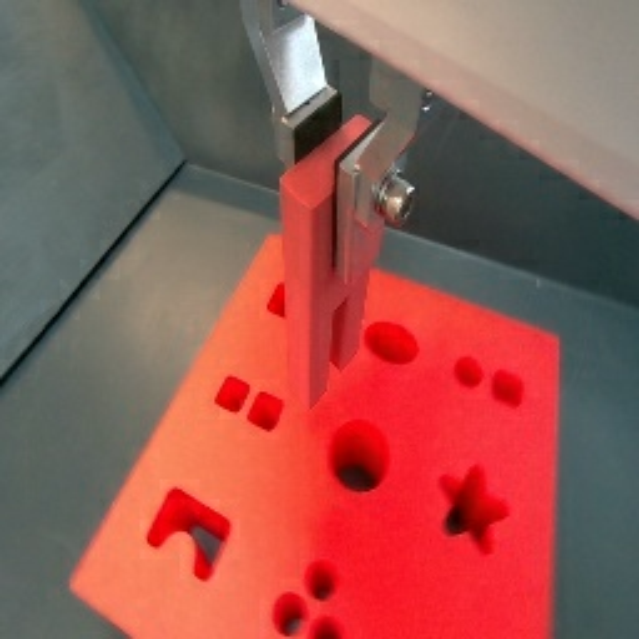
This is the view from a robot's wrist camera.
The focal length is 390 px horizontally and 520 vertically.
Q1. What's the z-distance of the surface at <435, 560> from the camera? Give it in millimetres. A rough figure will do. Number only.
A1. 202

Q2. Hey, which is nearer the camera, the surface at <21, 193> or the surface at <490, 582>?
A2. surface at <490, 582>

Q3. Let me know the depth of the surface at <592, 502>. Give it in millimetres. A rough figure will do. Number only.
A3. 264

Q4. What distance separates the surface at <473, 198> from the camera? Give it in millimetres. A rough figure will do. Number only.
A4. 362

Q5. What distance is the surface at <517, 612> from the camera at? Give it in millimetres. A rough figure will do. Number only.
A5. 190

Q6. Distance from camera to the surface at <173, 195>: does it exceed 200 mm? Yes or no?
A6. Yes

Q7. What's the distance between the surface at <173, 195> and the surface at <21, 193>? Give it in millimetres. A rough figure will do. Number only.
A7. 142

